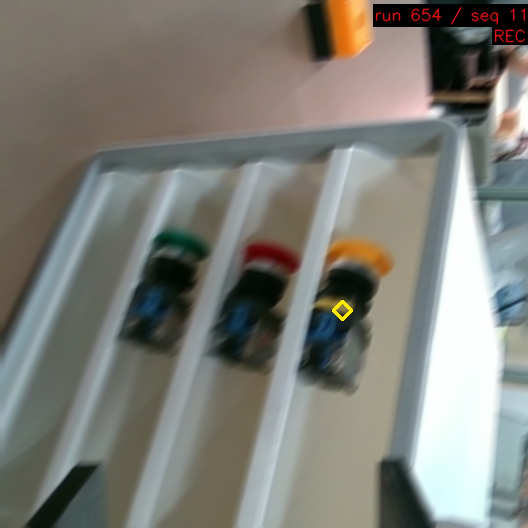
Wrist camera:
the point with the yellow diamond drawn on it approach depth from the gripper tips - 13.5 cm.
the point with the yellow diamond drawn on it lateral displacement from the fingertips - 4.5 cm to the right.
